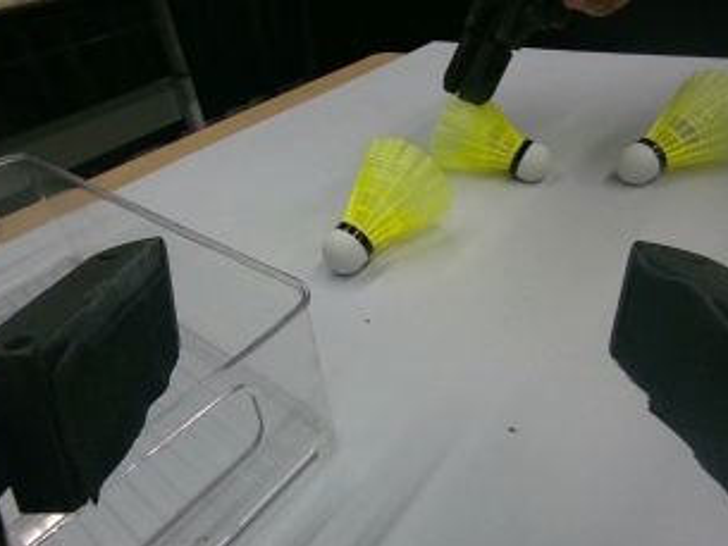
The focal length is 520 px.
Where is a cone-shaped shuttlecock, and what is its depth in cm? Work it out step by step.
Pixel: (478, 144)
Edge pixels: (435, 130), (548, 148)
Apparent span = √((548 − 435)² + (148 − 130)²) = 114 px
True span ≈ 8.4 cm
Depth = focal length × true span / apparent span = 520 × 8.4 / 114 = 38.3 cm
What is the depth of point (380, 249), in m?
0.33
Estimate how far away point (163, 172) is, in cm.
46.2
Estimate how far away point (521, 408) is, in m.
0.22
